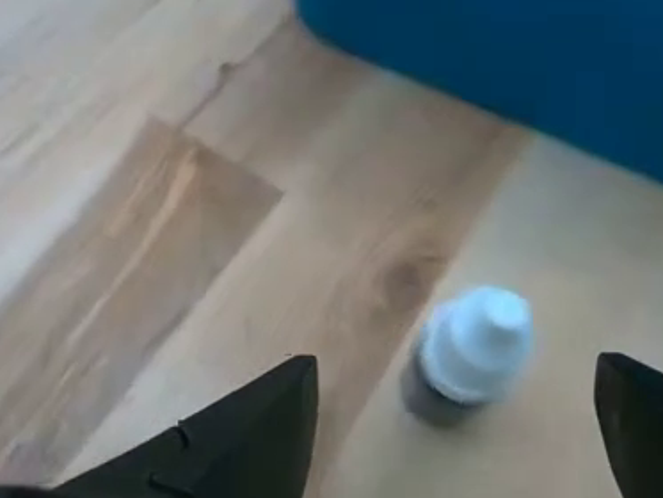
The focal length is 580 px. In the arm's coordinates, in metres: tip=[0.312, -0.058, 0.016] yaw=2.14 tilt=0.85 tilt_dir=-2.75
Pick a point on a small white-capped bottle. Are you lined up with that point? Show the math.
Small white-capped bottle: at (470, 353)
Where the gripper would land if it went straight down: (462, 384)
Error right in the picture ≈ -0.004 m
Error up in the picture ≈ -0.001 m
Picture right, in the arm's axes = (cos(yaw), sin(yaw)) = (cos(2.14), sin(2.14)) = (-0.539, 0.842)
Picture up, in the arm's axes = (-sin(yaw), cos(yaw)) = (-0.842, -0.539)
Move = error right · picture right + error up · picture up = -0.004 · (-0.539, 0.842) + (-0.001) · (-0.842, -0.539) = (0.003, -0.003) m
New position = tip + move = (0.312, -0.058) + (0.003, -0.003) = (0.315, -0.061) m
Distance to move = √(0.003² + (-0.003)²) = 0.004 m
Lined up (within 0.02 m)? 0.004 < 0.02, so yes
